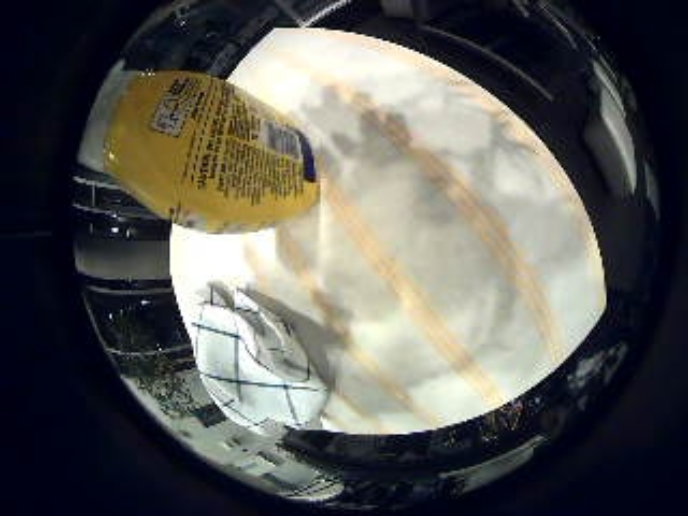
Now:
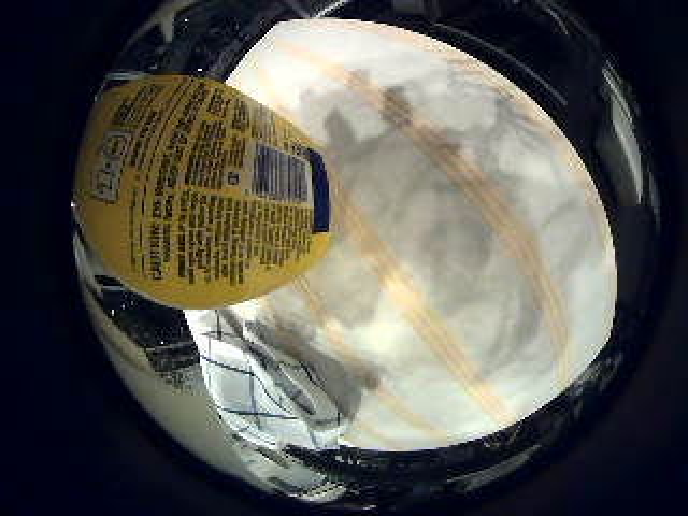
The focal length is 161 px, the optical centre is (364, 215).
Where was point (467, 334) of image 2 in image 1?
[416, 269]
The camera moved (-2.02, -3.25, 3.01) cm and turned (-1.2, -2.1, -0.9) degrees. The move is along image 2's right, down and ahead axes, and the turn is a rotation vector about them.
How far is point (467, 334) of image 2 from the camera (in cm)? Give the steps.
Same point in image 1: (416, 269)
Lens distortion: too large to triangulate
Depth: about 6.5 cm
